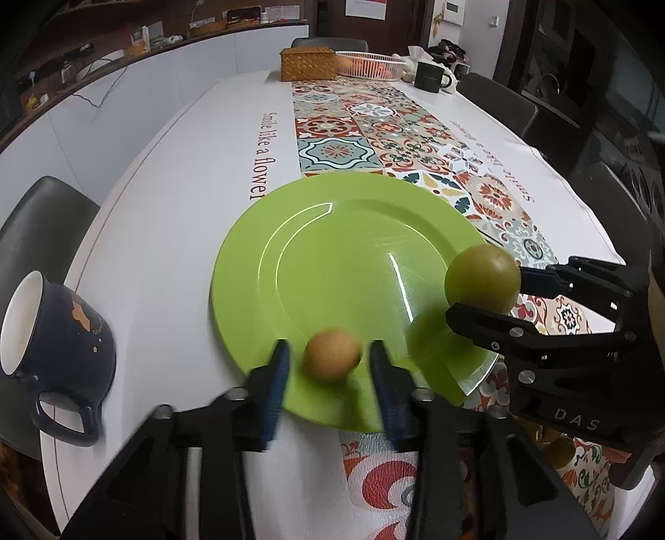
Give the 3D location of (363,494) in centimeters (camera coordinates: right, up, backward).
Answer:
(2.0, -12.4, -11.0)

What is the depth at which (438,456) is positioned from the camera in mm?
50

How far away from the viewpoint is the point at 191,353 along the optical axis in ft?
0.51

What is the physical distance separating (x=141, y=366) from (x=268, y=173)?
0.772 feet

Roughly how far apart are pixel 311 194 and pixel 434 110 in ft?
1.57

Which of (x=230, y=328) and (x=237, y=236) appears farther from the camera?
(x=237, y=236)

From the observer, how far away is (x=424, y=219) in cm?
21.3

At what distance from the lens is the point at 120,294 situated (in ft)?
0.57

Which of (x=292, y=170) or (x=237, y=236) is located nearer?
(x=237, y=236)

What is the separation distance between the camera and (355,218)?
217 mm

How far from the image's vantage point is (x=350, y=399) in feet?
0.42

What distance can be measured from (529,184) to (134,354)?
1.846 ft

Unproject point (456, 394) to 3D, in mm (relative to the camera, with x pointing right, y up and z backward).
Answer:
(75, -66, -127)

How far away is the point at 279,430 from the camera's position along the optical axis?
5.16 inches

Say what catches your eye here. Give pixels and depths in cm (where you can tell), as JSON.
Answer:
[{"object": "wicker box", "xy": [308, 62], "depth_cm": 51.3}, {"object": "navy mug", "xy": [50, 332]}, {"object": "pink basket", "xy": [370, 65], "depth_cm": 55.4}, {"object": "black mug", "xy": [430, 77], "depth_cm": 54.3}, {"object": "lime-green plate", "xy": [333, 258], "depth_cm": 19.5}, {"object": "small tan round fruit", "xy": [333, 360], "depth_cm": 12.0}]

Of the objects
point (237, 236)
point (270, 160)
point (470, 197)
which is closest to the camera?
point (237, 236)

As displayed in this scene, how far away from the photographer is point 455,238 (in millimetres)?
200

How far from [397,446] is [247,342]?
104 millimetres
